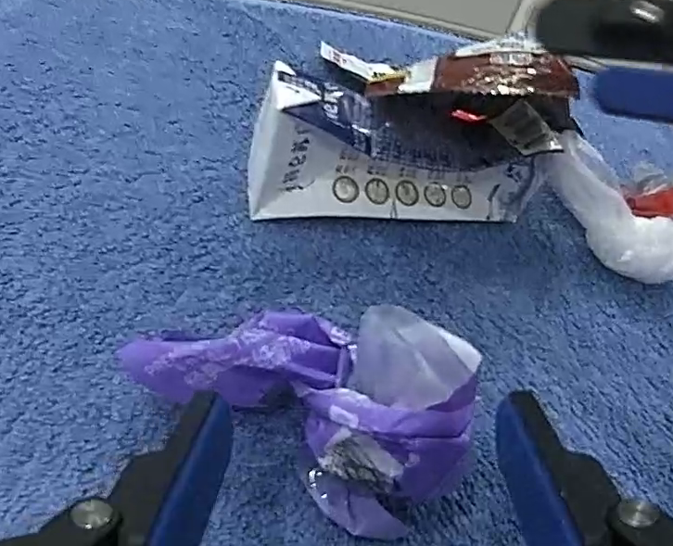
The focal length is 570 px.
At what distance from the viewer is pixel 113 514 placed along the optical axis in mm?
77

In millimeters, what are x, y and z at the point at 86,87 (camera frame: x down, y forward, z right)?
(-90, 253, -125)

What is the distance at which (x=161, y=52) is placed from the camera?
0.950 ft

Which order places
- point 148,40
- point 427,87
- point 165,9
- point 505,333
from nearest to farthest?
point 427,87 < point 505,333 < point 148,40 < point 165,9

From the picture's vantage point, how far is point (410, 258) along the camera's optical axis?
232mm

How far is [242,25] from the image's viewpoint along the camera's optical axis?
33.2 cm

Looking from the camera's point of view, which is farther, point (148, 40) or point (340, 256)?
point (148, 40)

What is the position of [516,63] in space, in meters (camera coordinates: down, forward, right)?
(-0.072, 0.180, 0.062)

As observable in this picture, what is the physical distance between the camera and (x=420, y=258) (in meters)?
0.234

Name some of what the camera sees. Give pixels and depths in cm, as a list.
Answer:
- purple bag (336, 399): 14.1 cm

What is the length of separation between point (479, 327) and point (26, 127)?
0.701 feet

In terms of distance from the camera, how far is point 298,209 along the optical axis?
225mm

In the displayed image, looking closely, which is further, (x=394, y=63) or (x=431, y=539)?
(x=394, y=63)

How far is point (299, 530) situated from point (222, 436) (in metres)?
0.053

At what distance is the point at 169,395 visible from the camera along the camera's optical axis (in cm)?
15.1

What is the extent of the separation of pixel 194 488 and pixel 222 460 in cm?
1.9

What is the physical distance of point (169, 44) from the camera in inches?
11.65

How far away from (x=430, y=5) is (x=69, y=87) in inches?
51.02
